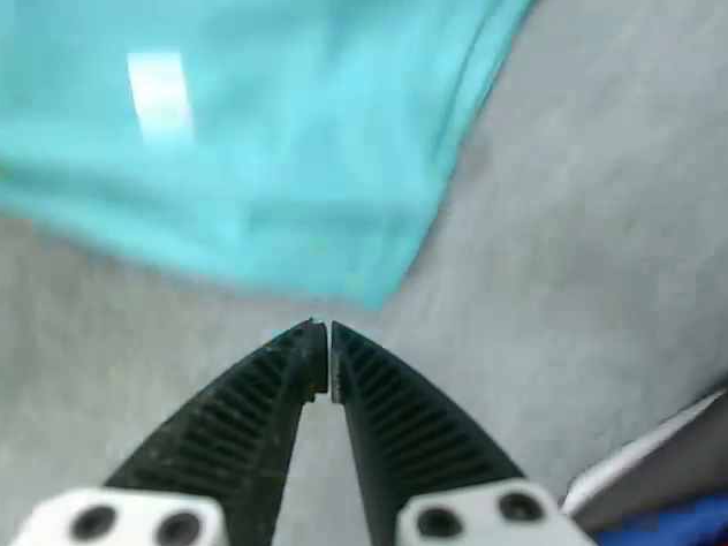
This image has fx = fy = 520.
- what is distance of pixel (351, 278) to the camera
Report lengths in m. Format: JSON
- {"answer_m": 0.199}
- Is the distance from the camera to pixel (60, 483) greater than the distance to pixel (622, 190)? Format: JSON
- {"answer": true}
- please estimate depth for pixel (576, 252)
Report lengths in m. Format: JSON
- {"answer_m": 0.197}
- What distance is pixel (662, 275) from the camera at (m)? Format: JSON
- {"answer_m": 0.201}
